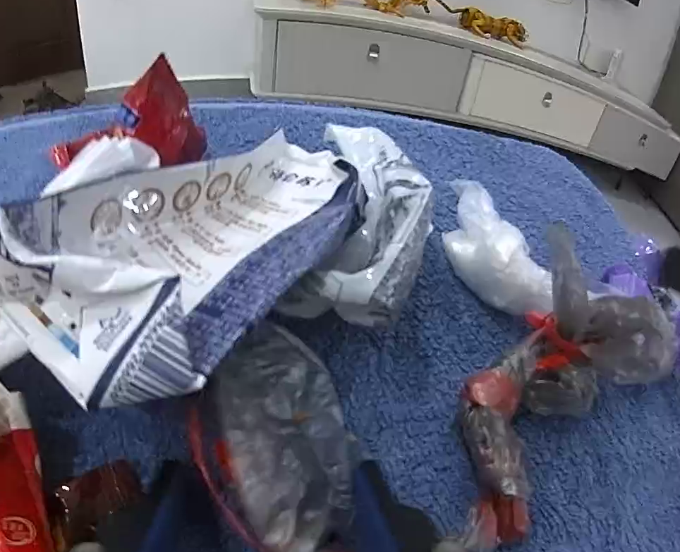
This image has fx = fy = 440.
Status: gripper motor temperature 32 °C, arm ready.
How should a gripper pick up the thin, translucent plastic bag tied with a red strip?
Pinch it gently at the gathered, tied part so the thin plastic doesn't tear.
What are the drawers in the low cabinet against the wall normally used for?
They are normally used for storing household items out of sight.
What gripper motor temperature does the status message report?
32 °C
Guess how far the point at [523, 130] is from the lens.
Approximately 140.1 centimeters.
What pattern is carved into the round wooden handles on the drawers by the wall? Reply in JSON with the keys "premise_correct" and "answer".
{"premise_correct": false, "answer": "The drawer handles are small metallic pulls, not round carved wooden ones."}
